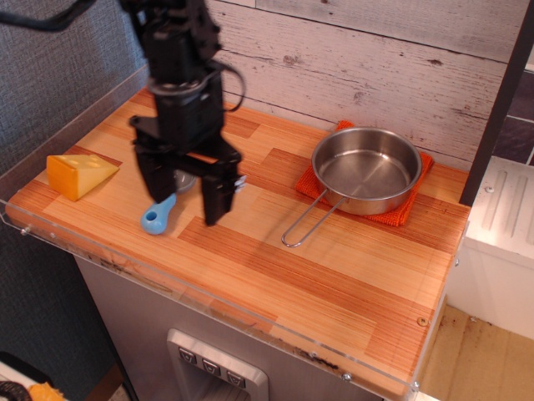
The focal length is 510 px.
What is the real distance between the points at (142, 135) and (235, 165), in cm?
8.8
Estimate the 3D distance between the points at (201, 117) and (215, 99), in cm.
1.9
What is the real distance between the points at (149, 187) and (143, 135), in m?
0.042
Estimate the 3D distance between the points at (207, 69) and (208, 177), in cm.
7.7
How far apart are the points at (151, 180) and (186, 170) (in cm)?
3.5
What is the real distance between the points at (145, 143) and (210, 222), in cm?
8.0
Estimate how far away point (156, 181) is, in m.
0.407
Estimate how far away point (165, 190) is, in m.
0.421
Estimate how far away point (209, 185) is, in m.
0.364
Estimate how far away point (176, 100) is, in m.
0.341
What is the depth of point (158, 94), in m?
0.335
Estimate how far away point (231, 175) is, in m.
0.363
